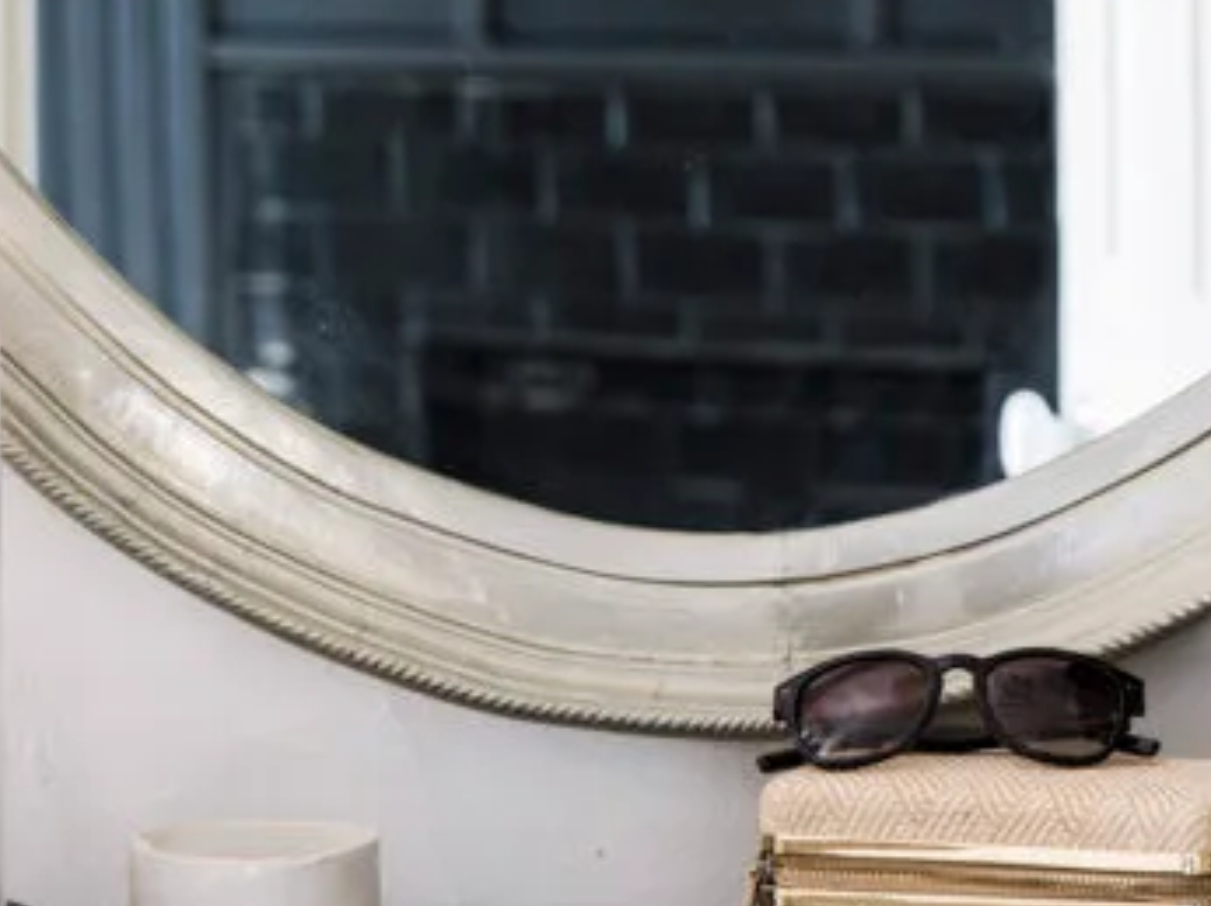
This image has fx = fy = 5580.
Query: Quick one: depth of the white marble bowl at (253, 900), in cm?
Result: 206.0 cm
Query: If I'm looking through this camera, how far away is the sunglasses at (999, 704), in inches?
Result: 81.3 in
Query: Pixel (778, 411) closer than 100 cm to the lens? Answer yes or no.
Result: no
